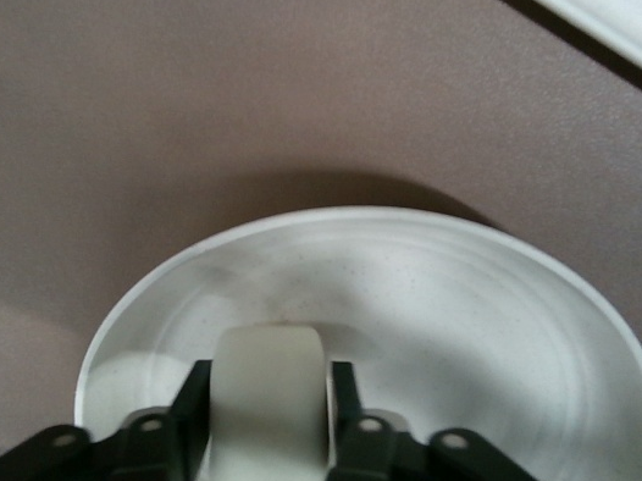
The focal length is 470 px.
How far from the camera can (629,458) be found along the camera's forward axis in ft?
0.522

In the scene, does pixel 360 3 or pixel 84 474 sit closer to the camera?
pixel 84 474

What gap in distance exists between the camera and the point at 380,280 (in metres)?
0.151

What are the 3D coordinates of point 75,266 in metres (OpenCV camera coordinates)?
(-0.088, 0.009, 0.166)

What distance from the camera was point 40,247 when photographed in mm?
163

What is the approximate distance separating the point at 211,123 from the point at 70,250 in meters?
0.071

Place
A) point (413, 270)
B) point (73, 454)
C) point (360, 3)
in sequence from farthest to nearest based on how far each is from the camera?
point (413, 270), point (360, 3), point (73, 454)

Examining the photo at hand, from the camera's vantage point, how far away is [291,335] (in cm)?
14.2

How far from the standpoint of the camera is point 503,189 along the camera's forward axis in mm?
148

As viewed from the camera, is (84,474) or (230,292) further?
(230,292)

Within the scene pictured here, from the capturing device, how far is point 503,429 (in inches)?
6.76

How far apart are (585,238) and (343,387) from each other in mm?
90

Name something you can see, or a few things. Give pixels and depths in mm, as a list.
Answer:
- small cream bun (267, 430): 124 mm

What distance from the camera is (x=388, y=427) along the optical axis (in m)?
0.119

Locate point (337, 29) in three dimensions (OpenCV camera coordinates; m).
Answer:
(0.005, -0.059, 0.130)

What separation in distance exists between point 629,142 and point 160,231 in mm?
148

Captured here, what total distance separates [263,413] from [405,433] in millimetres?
37

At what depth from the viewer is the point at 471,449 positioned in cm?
10.8
